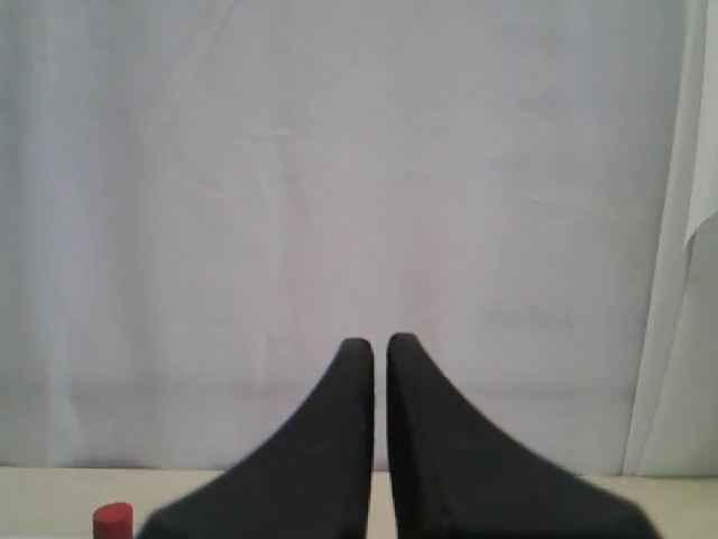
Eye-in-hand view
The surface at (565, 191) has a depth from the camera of 685 mm.
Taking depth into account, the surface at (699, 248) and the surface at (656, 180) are 99 mm apart.
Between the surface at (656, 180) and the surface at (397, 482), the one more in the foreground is the surface at (397, 482).
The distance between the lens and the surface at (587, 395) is 709 mm.
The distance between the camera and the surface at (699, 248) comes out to 686 mm.
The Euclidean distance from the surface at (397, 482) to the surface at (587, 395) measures 686 mm.
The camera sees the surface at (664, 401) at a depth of 705 mm.
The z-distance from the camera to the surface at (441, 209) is 683 mm.
